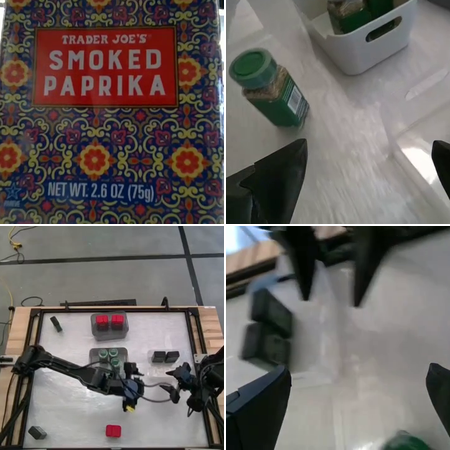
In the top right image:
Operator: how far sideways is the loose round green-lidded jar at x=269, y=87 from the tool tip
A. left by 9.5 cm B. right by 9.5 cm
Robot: A.
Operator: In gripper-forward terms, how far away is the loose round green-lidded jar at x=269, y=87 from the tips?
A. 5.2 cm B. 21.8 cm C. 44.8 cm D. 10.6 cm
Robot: D.
